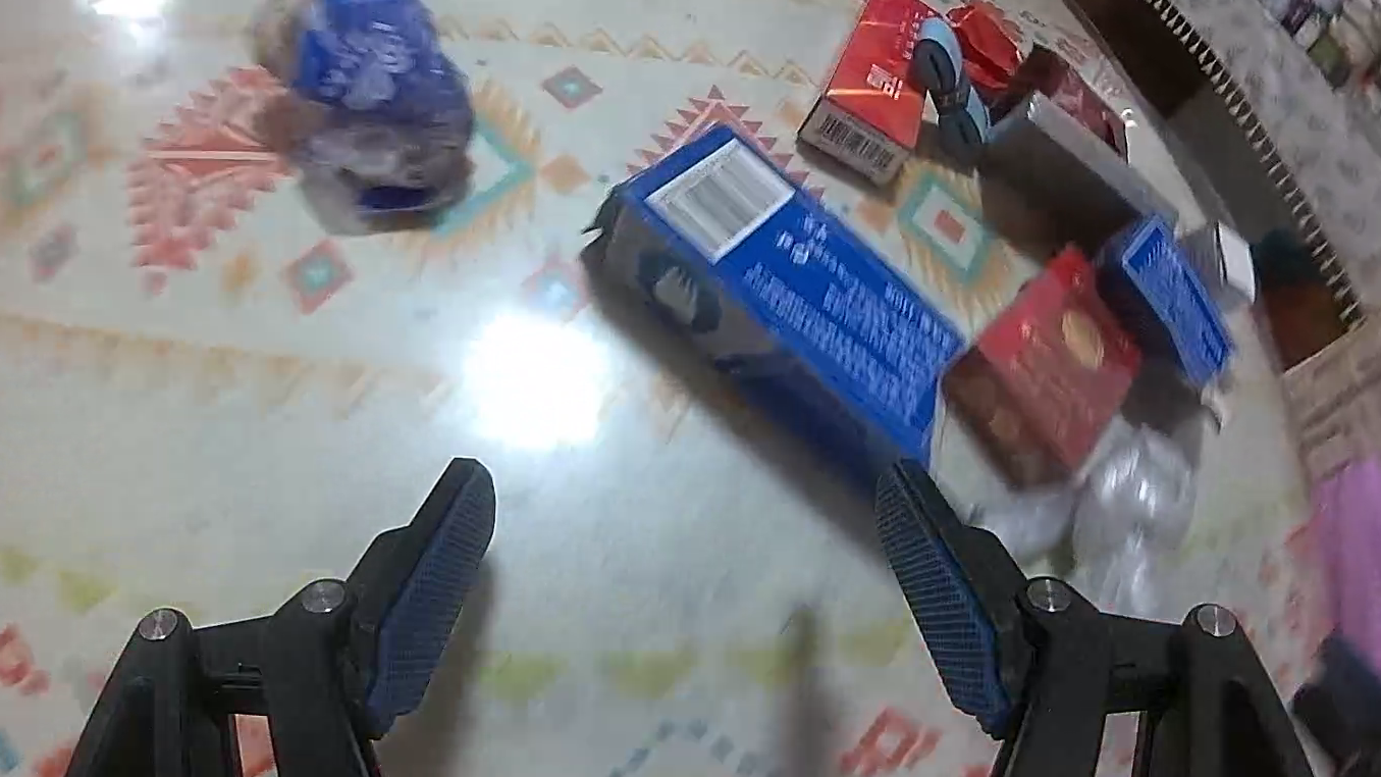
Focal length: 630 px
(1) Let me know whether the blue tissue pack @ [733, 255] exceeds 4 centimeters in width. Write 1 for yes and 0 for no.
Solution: 1
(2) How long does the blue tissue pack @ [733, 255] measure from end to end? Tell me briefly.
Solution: I make the blue tissue pack @ [733, 255] about 10.0 centimeters.
